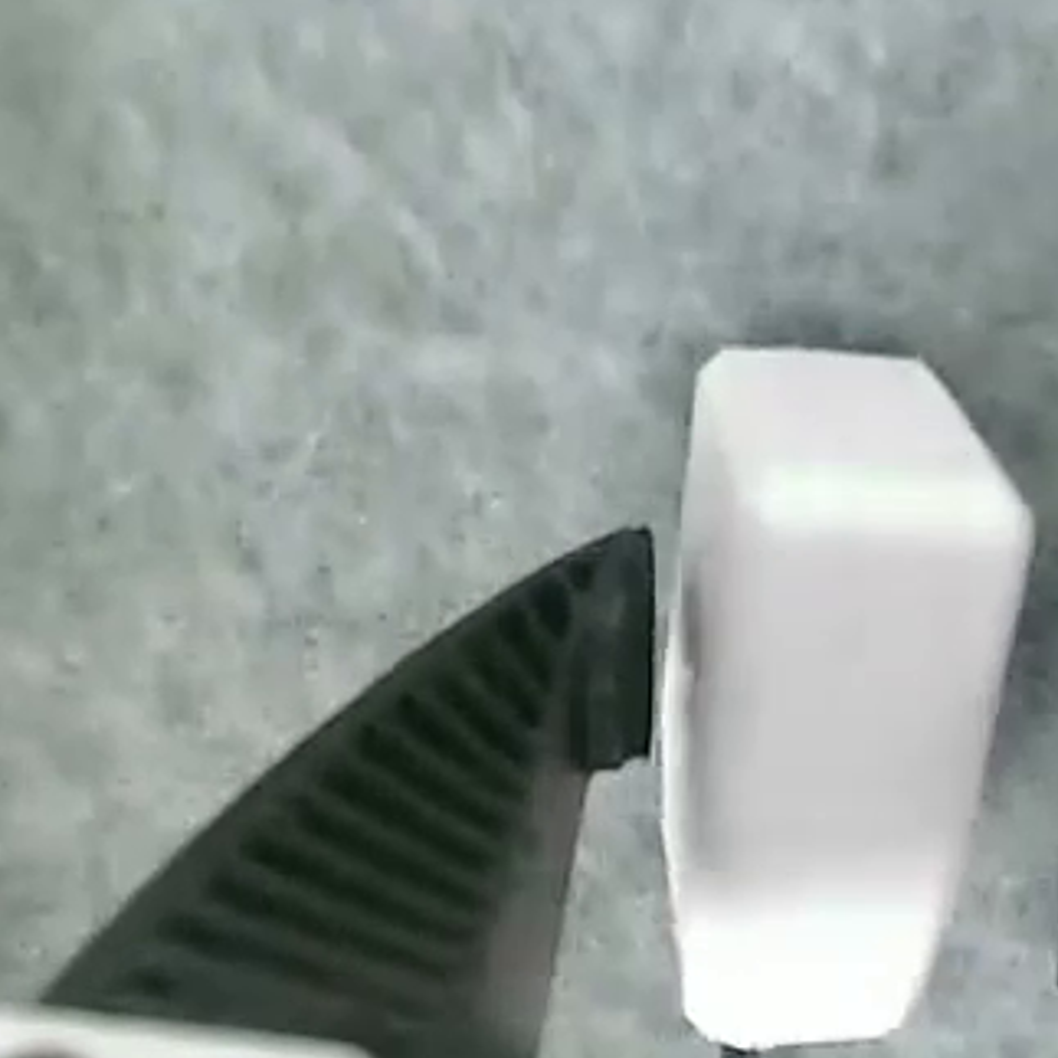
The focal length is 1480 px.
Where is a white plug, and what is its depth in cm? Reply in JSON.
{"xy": [843, 673], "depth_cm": 11.4}
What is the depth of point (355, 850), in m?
0.093
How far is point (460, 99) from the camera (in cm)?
13.1
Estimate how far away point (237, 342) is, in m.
0.139
